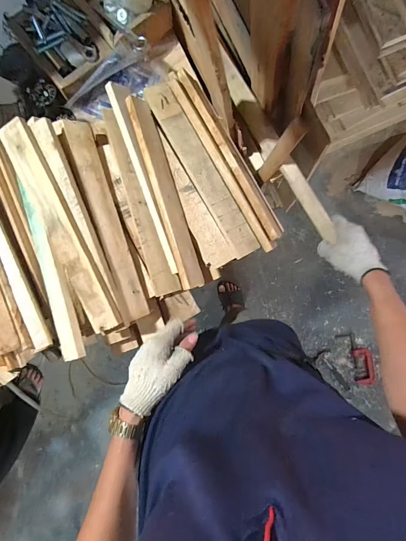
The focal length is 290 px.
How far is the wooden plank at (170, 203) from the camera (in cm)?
54.4
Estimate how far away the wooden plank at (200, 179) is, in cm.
56.6
